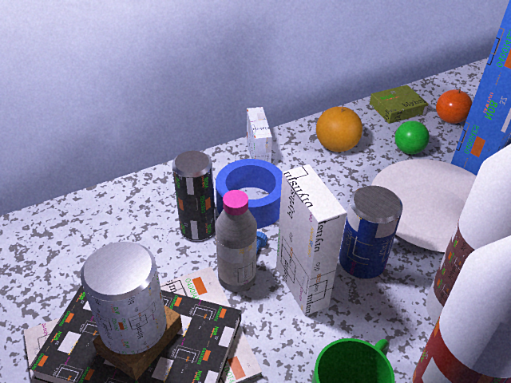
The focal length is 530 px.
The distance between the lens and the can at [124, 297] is 50.4 cm.
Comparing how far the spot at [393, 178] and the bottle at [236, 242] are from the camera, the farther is the spot at [393, 178].
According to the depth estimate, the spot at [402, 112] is 97.7 cm from the camera.
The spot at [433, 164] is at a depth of 87.5 cm.
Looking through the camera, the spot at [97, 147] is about 114.7 cm away.
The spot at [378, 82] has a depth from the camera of 146.4 cm.
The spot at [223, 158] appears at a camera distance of 90.9 cm.
